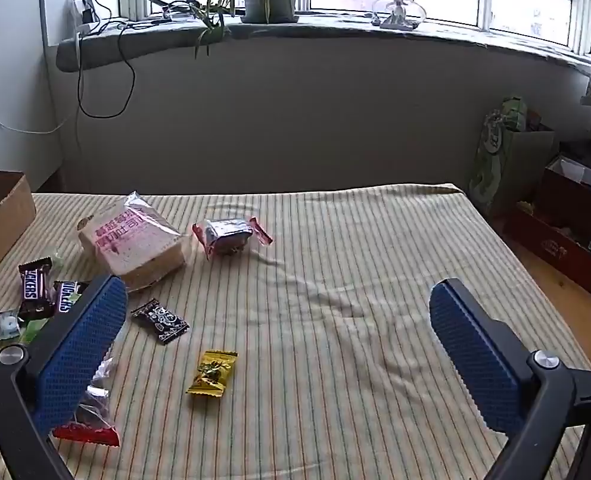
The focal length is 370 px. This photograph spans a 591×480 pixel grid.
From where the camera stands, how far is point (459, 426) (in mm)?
224

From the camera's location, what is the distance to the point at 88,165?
0.81 metres

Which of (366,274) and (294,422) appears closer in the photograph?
(294,422)

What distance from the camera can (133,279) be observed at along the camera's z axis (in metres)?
0.31

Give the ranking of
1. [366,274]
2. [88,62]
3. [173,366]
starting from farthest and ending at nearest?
[88,62] > [366,274] > [173,366]

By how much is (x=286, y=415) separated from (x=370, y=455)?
65 millimetres

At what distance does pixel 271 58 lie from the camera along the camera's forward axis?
711mm

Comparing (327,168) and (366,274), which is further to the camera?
(327,168)

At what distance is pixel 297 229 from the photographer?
41.9cm

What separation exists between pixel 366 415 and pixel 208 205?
0.32 meters

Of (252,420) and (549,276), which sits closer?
(252,420)

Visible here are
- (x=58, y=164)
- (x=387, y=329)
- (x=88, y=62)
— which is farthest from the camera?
(x=58, y=164)

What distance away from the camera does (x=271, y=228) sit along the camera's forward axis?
1.370 ft

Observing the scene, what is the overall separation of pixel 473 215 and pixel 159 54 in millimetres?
690

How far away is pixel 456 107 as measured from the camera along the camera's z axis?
0.81m

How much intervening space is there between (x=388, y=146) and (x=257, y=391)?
0.73m

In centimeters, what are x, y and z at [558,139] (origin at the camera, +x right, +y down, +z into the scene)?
(78.9, -25.5, 85.6)

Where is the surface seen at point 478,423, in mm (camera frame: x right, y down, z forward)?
(134, 142, 224)

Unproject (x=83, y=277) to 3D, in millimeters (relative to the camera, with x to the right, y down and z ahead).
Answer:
(-216, 47, 334)

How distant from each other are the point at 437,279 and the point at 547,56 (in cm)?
84.2

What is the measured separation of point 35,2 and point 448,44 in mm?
987

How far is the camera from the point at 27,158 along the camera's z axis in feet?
2.13

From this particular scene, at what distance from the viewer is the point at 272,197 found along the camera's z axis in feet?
1.55
